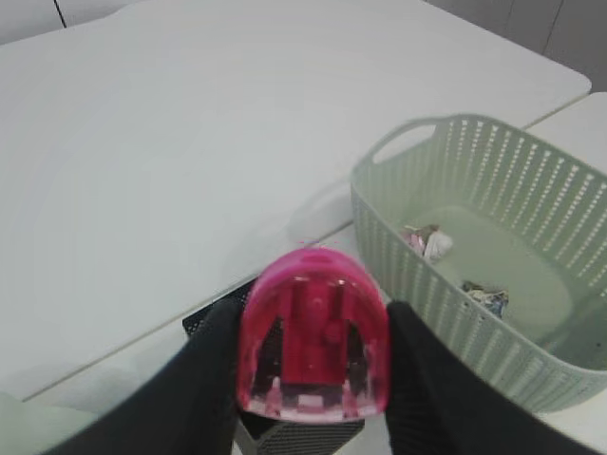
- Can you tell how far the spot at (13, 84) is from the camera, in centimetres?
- Looks like 60.0 centimetres.
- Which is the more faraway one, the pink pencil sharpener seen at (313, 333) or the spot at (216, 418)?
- I'd go with the pink pencil sharpener seen at (313, 333).
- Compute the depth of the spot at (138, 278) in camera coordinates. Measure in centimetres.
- Looks like 38.9 centimetres.
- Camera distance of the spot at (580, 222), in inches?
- 14.1 inches, roughly.
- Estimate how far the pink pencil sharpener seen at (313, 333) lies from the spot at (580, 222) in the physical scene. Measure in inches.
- ~12.9 inches
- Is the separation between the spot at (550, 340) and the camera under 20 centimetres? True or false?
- false
